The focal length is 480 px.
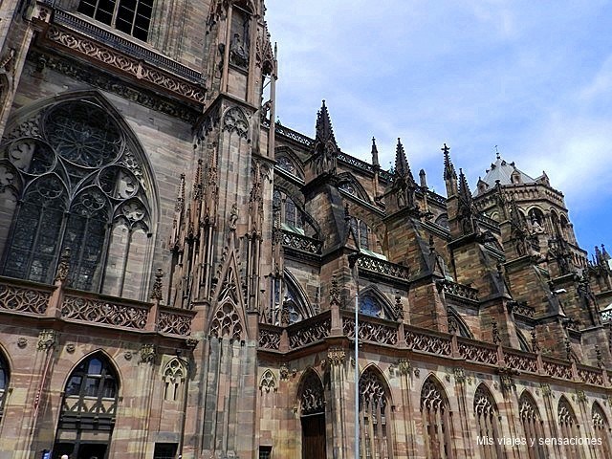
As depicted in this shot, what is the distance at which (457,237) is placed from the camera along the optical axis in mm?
28125

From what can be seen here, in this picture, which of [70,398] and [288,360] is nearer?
[70,398]

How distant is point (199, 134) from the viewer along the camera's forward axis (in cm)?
1644

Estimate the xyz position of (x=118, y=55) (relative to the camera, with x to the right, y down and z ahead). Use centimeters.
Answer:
(-625, -577, 1597)

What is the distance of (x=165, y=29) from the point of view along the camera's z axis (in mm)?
19203

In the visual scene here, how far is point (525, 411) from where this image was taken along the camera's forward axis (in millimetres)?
17266

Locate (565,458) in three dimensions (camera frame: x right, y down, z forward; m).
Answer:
(9.62, 8.48, 17.78)

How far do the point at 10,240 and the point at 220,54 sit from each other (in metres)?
8.70

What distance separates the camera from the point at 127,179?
612 inches

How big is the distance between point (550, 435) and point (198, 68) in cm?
1931

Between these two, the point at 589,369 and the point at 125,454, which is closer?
the point at 125,454

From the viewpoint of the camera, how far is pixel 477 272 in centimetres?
2622

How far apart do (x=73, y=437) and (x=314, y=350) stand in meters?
6.11

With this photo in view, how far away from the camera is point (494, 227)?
150 feet

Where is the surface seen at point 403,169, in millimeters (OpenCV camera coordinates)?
(5400, -3325, 26703)

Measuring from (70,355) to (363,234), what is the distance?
64.7 ft

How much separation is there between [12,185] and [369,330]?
10691mm

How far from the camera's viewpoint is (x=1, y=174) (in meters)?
13.1

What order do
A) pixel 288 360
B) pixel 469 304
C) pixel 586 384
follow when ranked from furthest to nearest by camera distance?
pixel 469 304
pixel 586 384
pixel 288 360

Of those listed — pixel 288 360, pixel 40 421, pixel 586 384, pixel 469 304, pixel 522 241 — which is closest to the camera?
pixel 40 421

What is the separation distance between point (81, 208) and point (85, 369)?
5.42 metres

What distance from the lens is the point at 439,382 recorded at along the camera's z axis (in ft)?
47.8

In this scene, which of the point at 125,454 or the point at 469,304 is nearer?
the point at 125,454
